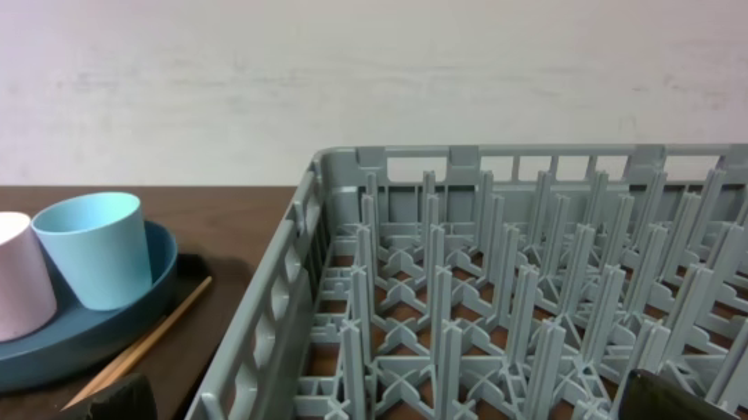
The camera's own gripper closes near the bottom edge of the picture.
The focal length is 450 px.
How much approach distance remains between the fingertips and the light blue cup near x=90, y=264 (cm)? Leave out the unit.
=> 23.4
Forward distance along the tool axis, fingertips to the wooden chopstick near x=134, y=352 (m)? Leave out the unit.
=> 0.195
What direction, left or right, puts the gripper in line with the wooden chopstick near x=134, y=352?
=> left
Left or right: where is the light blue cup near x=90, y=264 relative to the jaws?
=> left
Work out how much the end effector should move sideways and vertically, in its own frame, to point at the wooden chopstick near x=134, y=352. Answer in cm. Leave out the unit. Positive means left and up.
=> [+19.3, -13.8]
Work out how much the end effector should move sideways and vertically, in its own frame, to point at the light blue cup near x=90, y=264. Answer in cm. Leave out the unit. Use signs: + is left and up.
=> [+23.6, -8.4]
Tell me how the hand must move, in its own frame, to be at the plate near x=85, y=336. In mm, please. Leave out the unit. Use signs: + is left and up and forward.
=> [+203, -104, +168]
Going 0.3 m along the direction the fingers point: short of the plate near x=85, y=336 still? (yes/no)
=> no
